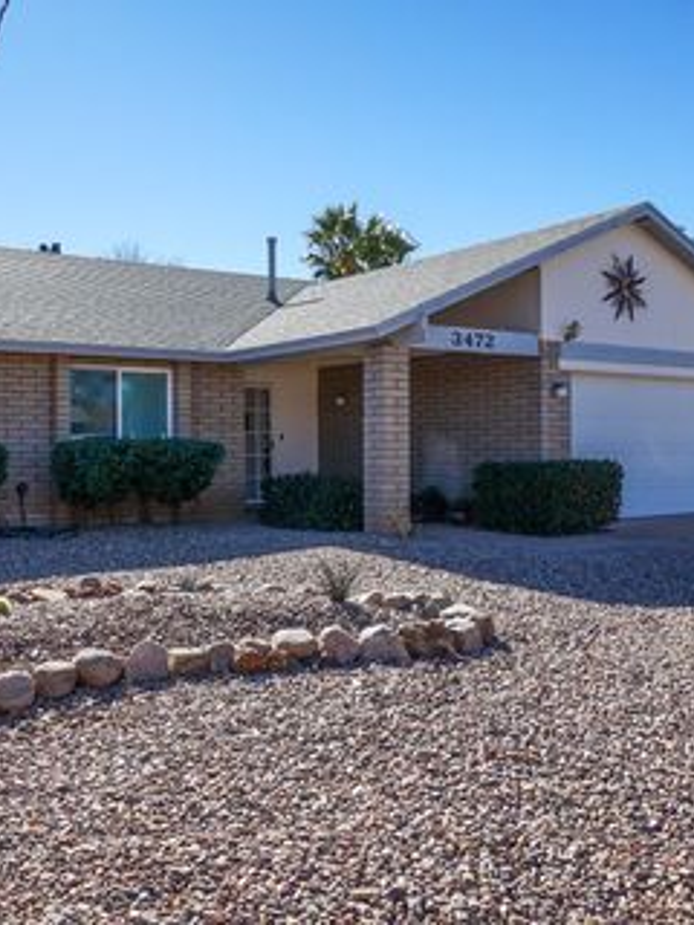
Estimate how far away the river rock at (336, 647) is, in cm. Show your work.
Edges: (318, 644), (360, 644)
True size ≈ 23.8 cm
Size in pixels = 360 - 318 = 42 px
Focal length ≈ 940 px
Depth = focal length · true size / size in pixels = 940 · 23.8 / 42 = 532.7 cm
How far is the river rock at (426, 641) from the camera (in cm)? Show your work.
Edges: (402, 638), (452, 638)
True size ≈ 30.6 cm
Size in pixels = 452 - 402 = 50 px
Depth = focal length · true size / size in pixels = 940 · 30.6 / 50 = 575.3 cm
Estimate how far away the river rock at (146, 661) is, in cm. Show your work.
Edges: (147, 639), (147, 682)
True size ≈ 23.1 cm
Size in pixels = 682 - 639 = 43 px
Depth = focal length · true size / size in pixels = 940 · 23.1 / 43 = 505.0 cm
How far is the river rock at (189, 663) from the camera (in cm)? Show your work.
Edges: (168, 661), (210, 661)
True size ≈ 23.0 cm
Size in pixels = 210 - 168 = 42 px
Depth = focal length · true size / size in pixels = 940 · 23.0 / 42 = 514.8 cm
